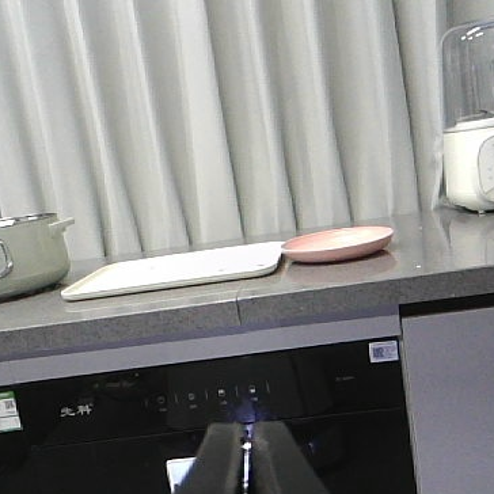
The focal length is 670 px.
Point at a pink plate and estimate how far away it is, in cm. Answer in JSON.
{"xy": [349, 250], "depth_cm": 106.4}
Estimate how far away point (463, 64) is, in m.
1.378
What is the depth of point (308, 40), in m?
1.439
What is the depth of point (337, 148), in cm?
150.0
